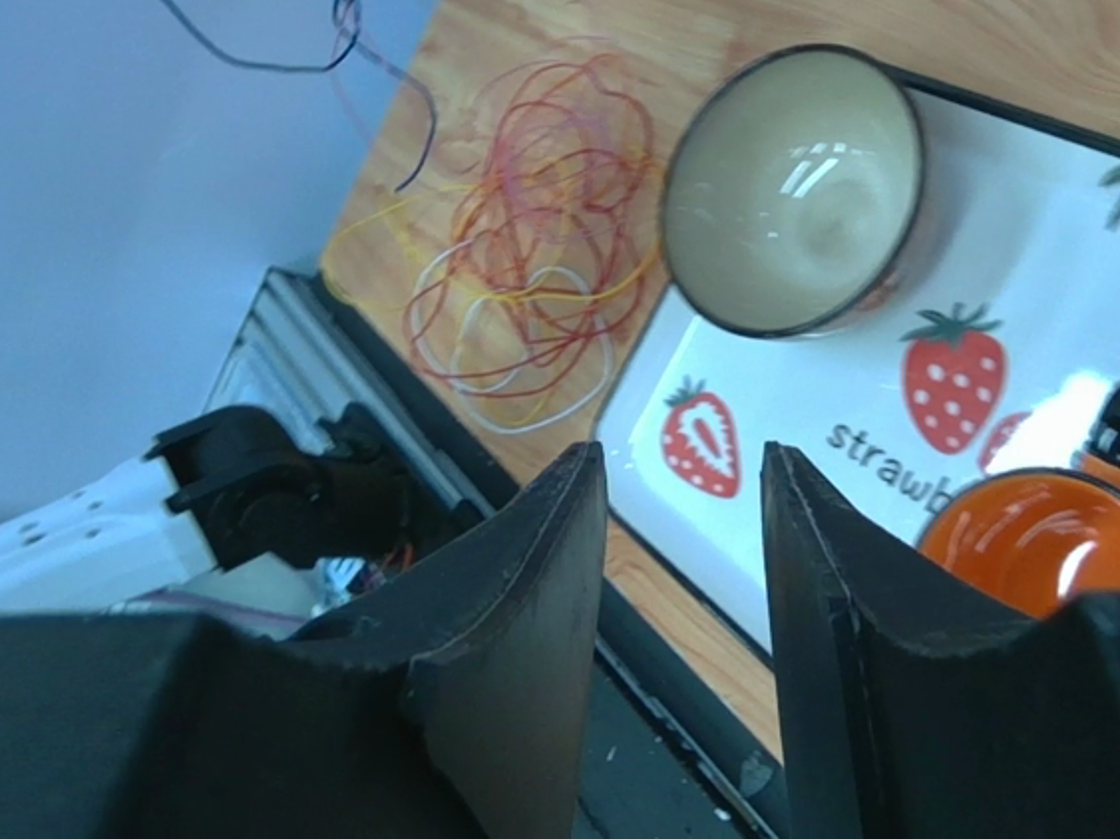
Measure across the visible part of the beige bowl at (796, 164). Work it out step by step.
True size ~ 12.6 cm
Edge pixels: (791, 50), (791, 335)
Size in pixels = 335 - 50 = 285 px
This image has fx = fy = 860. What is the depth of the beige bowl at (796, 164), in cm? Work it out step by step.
Distance from the camera = focal length * true size / size in pixels = 860 * 12.6 / 285 = 38.0 cm
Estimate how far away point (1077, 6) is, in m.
0.373
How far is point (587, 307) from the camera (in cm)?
52.0
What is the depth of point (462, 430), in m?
0.581
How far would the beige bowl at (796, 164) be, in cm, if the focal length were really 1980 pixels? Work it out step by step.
Distance from the camera = focal length * true size / size in pixels = 1980 * 12.6 / 285 = 87.5 cm
